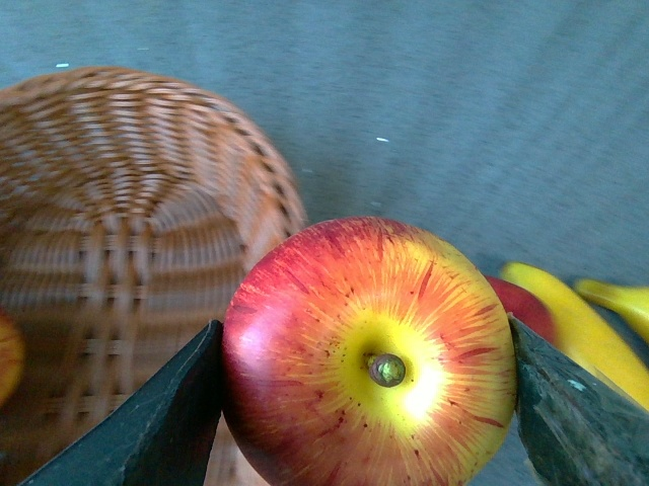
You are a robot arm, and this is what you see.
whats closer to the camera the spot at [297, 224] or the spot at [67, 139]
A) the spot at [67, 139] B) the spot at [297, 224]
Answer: B)
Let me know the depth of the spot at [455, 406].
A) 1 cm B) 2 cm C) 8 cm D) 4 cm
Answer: C)
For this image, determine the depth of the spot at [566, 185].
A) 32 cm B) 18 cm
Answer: A)
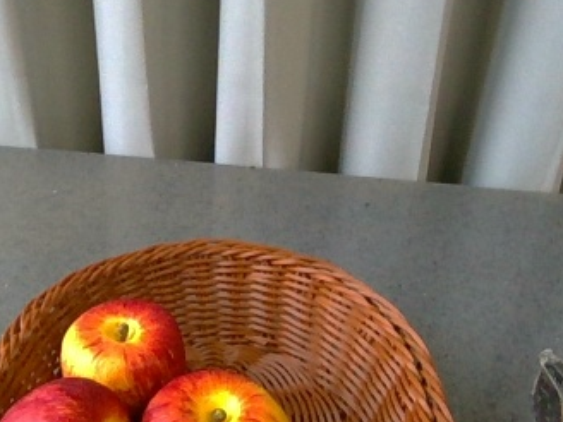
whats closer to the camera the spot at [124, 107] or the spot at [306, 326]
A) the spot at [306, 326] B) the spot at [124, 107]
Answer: A)
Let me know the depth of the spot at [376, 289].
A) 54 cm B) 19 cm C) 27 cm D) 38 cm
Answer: A)
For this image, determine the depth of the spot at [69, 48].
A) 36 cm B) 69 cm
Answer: B)
